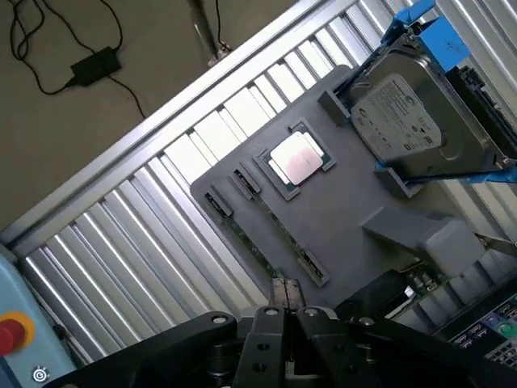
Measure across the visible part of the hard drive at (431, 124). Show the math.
True size ≈ 10.2 cm
Opposite edges: (381, 48), (465, 175)
Size in pixels = √((465 − 381)² + (175 − 48)²) = 152 px
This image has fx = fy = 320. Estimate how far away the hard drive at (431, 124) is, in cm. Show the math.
Depth = focal length × true size ÷ size in pixels = 320 × 10.2 ÷ 152 = 21.5 cm
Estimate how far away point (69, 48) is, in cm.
118.9
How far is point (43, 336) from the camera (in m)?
0.30
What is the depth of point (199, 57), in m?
1.17
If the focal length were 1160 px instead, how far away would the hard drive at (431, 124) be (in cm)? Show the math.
Depth = focal length × true size ÷ size in pixels = 1160 × 10.2 ÷ 152 = 77.8 cm
